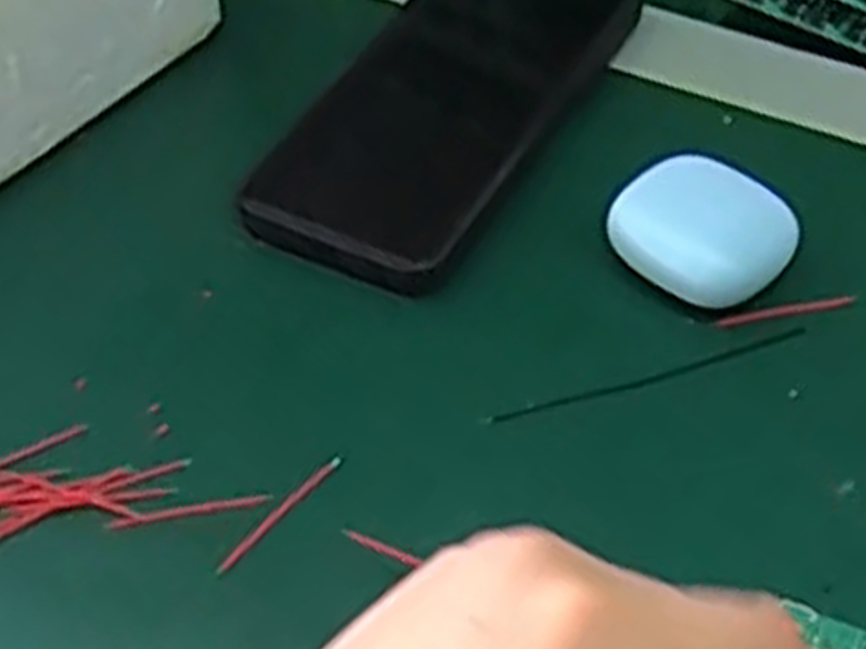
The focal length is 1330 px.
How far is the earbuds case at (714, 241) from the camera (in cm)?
41.7
